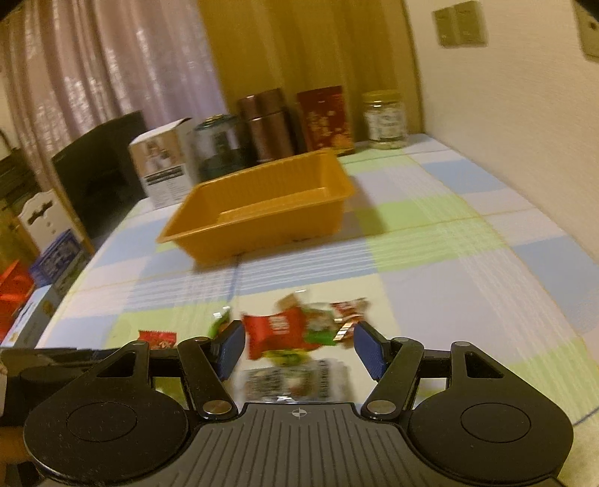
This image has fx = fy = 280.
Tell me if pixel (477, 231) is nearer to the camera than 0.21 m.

No

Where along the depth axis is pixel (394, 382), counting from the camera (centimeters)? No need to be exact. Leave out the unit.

7

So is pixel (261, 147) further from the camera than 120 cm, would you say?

No

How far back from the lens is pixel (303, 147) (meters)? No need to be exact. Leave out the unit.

0.65

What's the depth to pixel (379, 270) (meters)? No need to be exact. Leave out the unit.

0.30

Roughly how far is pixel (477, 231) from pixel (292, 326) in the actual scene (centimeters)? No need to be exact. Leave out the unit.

27

